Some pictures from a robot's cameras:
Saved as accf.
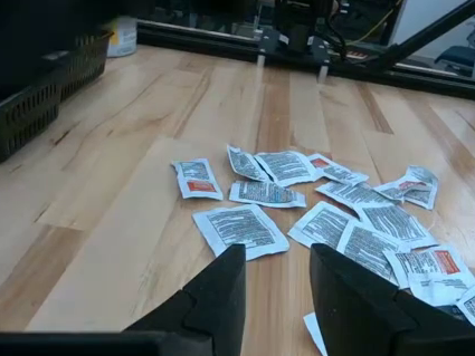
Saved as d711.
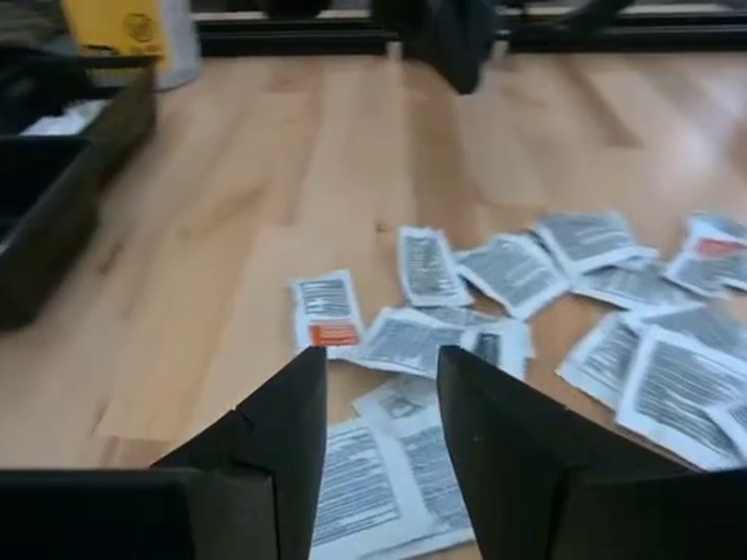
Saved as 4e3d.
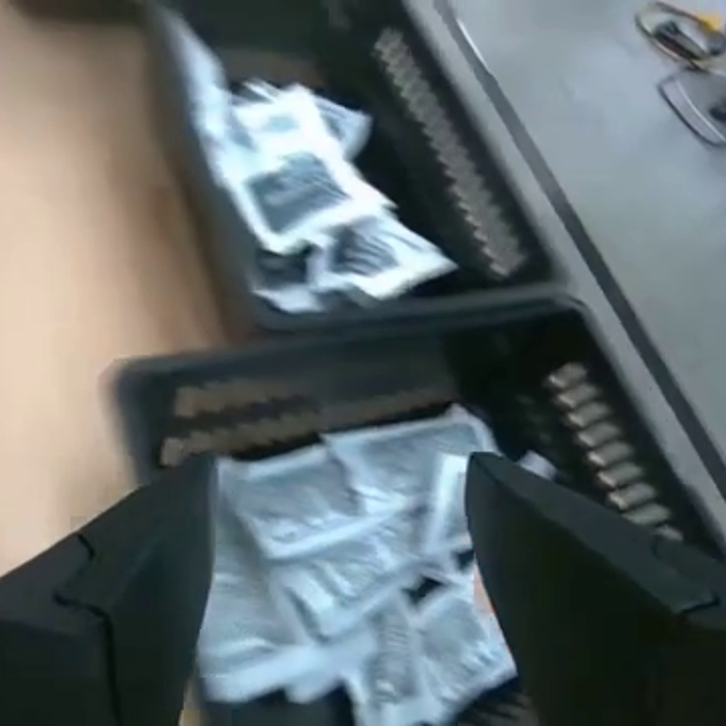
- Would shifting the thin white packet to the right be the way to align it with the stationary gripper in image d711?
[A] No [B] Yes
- A
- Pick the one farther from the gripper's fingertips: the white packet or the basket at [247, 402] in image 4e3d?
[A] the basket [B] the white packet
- B
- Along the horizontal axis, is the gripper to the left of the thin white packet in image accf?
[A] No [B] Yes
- A
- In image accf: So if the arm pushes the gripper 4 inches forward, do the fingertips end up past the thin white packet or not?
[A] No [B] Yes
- A
